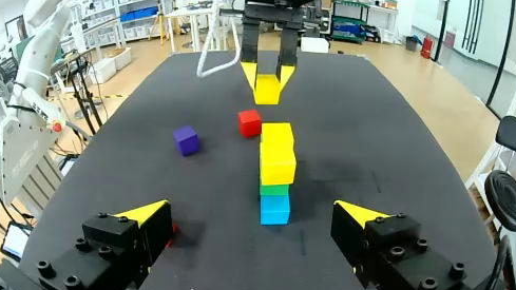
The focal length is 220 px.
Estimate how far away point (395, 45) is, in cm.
370.4
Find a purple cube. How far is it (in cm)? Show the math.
Location: (186, 138)
Edge pixels: (181, 127), (192, 153)
Size in pixels = sqrt((192 - 181)^2 + (153 - 127)^2) = 28 px
Physical size ≈ 4.3 cm
Distance = focal length * physical size / size in pixels = 220 * 4.3 / 28 = 33.8 cm
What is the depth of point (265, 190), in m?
0.227
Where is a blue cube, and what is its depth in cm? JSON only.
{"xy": [275, 207], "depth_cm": 22.2}
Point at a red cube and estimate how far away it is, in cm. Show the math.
Location: (249, 118)
Edge pixels: (248, 111), (251, 136)
Size in pixels = sqrt((251 - 248)^2 + (136 - 111)^2) = 25 px
Physical size ≈ 4.0 cm
Distance = focal length * physical size / size in pixels = 220 * 4.0 / 25 = 35.2 cm
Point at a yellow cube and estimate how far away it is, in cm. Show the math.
Location: (278, 157)
Edge pixels: (278, 143), (278, 184)
Size in pixels = 184 - 143 = 41 px
Physical size ≈ 3.7 cm
Distance = focal length * physical size / size in pixels = 220 * 3.7 / 41 = 19.9 cm
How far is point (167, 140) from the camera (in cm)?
35.0
